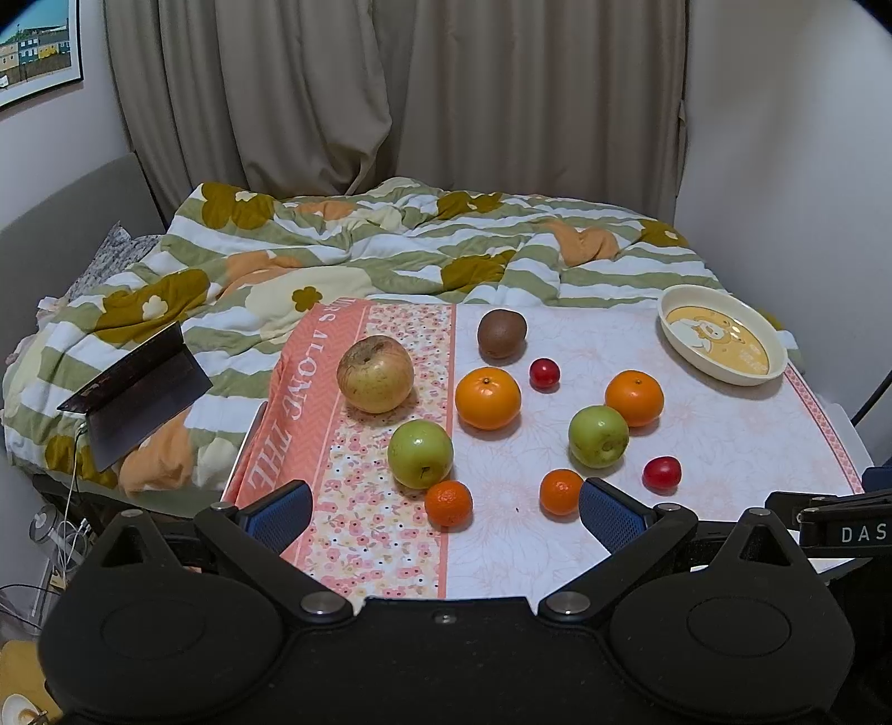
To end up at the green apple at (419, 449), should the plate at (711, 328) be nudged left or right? left
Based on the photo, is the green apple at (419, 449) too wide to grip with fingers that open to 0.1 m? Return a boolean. false
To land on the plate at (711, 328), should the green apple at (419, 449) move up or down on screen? up
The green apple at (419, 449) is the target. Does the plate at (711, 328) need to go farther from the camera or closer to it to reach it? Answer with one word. closer
